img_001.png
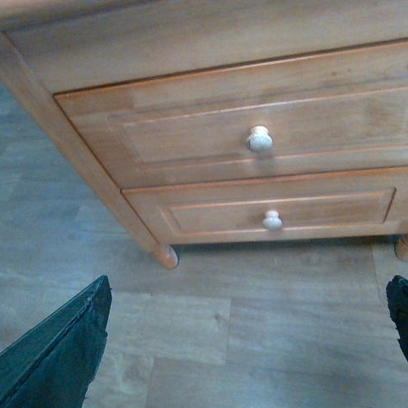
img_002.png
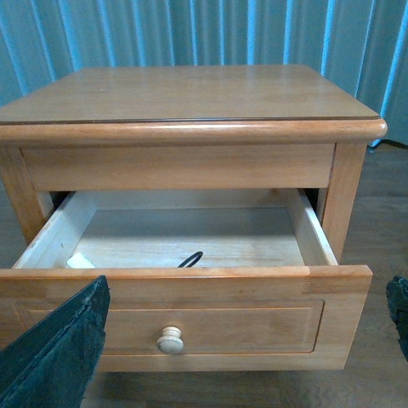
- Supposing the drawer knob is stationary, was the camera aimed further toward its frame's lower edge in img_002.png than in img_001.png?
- No.
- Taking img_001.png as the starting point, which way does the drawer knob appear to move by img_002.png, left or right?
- Left.
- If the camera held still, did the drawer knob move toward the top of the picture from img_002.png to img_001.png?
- Yes.
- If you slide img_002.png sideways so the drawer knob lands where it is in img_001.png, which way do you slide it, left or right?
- Right.
